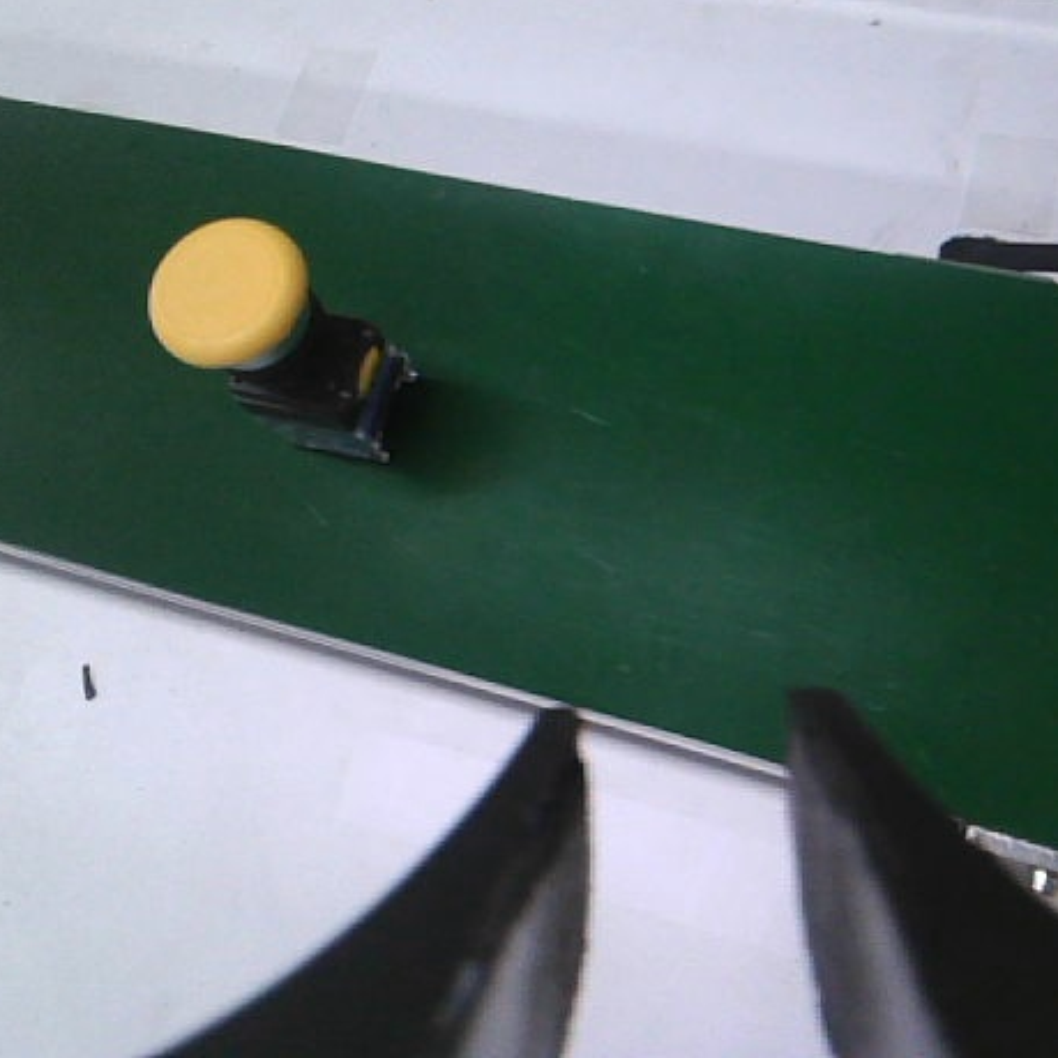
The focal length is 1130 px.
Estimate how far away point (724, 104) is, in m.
0.438
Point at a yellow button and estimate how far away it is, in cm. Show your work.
Position in the image: (231, 286)
Endpoints: (150, 293), (307, 293)
Apparent span = 307 - 150 = 157 px
Physical span ≈ 3.6 cm
Depth = focal length × physical span / apparent span = 1130 × 3.6 / 157 = 25.9 cm
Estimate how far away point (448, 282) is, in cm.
34.5
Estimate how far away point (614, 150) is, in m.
0.438
